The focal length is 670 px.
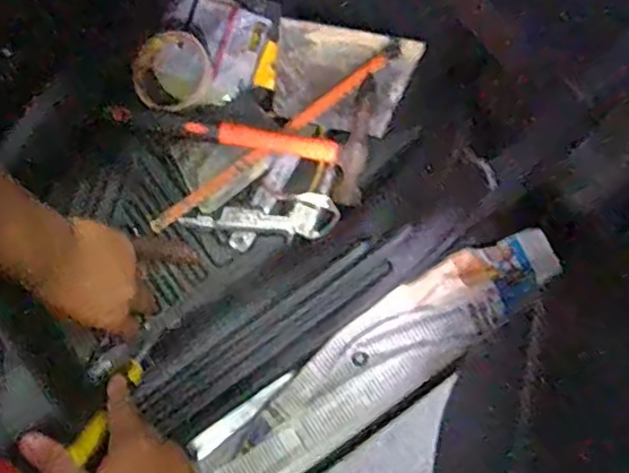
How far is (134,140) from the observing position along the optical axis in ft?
2.33

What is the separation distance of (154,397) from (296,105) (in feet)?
1.08

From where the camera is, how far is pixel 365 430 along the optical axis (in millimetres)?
675

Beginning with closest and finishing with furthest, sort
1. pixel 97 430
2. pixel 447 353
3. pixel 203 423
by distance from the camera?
1. pixel 97 430
2. pixel 203 423
3. pixel 447 353

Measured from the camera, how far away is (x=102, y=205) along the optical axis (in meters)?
0.70

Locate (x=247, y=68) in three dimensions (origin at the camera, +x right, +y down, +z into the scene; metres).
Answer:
(-0.073, -0.182, 0.727)

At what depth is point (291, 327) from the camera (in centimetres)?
60.7

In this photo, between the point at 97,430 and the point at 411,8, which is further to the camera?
the point at 411,8

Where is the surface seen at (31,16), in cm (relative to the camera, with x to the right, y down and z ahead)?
(-28.7, -22.5, 65.4)

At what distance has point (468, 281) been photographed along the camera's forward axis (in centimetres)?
63.4

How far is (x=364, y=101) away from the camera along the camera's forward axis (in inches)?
27.36

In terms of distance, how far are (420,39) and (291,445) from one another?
41.2 centimetres

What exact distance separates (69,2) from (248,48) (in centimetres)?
19.2

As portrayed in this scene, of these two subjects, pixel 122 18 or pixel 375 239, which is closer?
pixel 375 239

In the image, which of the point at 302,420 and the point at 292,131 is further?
the point at 292,131

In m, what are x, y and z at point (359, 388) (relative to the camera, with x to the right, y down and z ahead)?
(0.041, 0.143, 0.640)

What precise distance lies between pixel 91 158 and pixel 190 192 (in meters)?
0.12

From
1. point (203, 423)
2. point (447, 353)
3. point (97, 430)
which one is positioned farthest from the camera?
point (447, 353)

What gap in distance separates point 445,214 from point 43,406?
397 millimetres

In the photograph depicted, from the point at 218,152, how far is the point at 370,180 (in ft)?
0.54

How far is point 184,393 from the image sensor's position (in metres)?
0.58

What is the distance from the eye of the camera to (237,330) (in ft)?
1.97

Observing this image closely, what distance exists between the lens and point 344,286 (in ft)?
2.02
